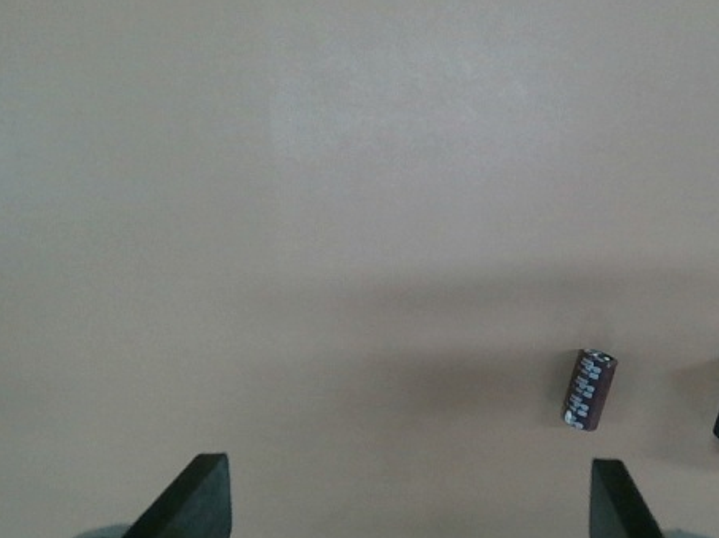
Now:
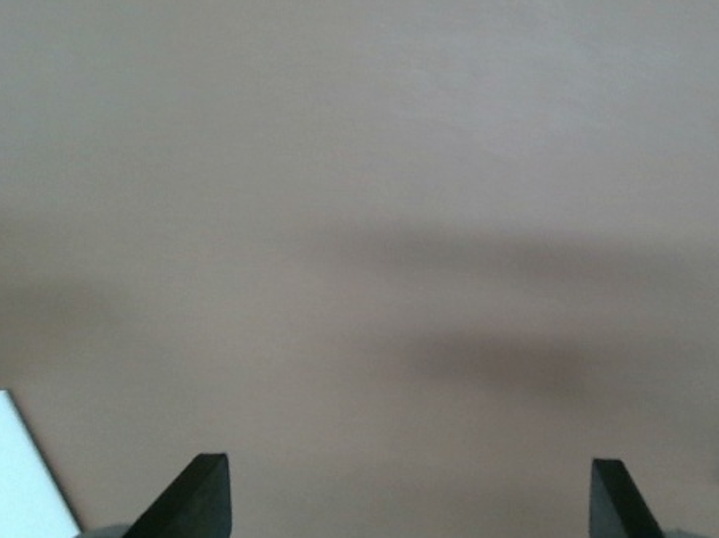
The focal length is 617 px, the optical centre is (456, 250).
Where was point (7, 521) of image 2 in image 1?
out of view
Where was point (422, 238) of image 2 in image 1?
[243, 243]
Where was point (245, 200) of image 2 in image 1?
[75, 231]
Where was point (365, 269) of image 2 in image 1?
[196, 278]
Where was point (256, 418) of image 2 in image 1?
[115, 434]
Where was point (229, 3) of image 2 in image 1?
[33, 53]
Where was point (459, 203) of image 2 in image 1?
[270, 207]
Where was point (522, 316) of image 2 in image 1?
[343, 300]
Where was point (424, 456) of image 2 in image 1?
[277, 444]
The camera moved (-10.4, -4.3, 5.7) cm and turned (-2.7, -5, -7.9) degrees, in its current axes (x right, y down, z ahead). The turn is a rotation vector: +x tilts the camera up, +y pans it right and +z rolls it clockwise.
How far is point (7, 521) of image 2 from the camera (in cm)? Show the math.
In image 1: out of view, so can't triangulate
Depth by eye ≈ 50.0 cm
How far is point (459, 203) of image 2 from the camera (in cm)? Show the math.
In image 1: (270, 207)
Lens distortion: small
Corrected for the turn = (270, 207) rotated by (2.7, 5, 7.9) degrees = (336, 158)
Disparity in x = 336 − 459 = -123 px
Pixels from centre = 336 − 456 = -120 px
Depth = (focal length × move right − pixels from centre × move ahead) ÷ disparity = (617 × (-10.4) − (-120) × 5.7) ÷ (-123) = (-6416.8 − (-684)) ÷ (-123) = -5732.8 ÷ (-123) = 46.6 cm
